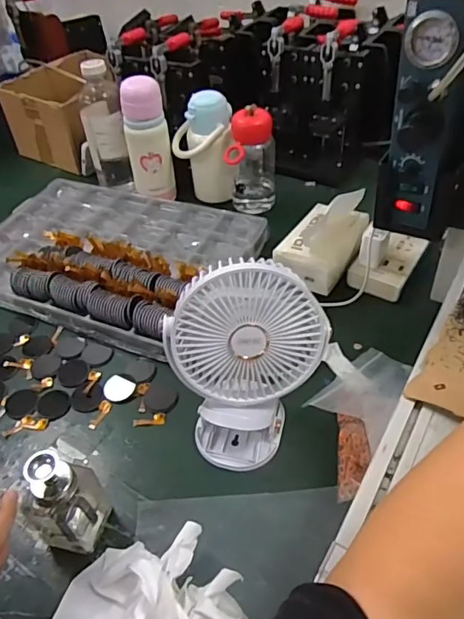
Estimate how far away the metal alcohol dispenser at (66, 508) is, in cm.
45.2
